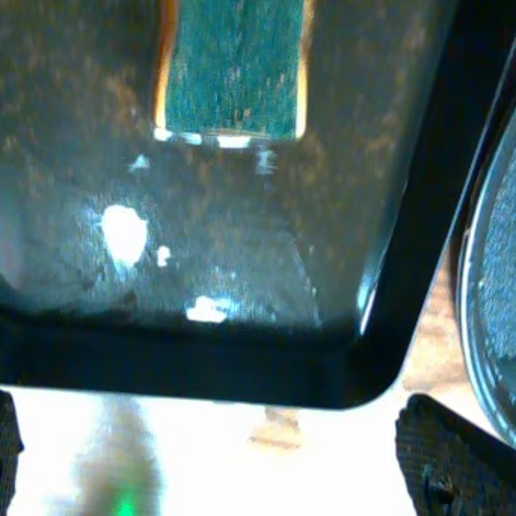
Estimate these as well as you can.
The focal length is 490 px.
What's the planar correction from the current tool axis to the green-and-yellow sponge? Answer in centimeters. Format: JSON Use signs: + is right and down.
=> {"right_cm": 0.8, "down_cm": -5.7}
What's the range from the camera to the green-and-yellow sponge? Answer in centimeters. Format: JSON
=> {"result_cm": 15.9}
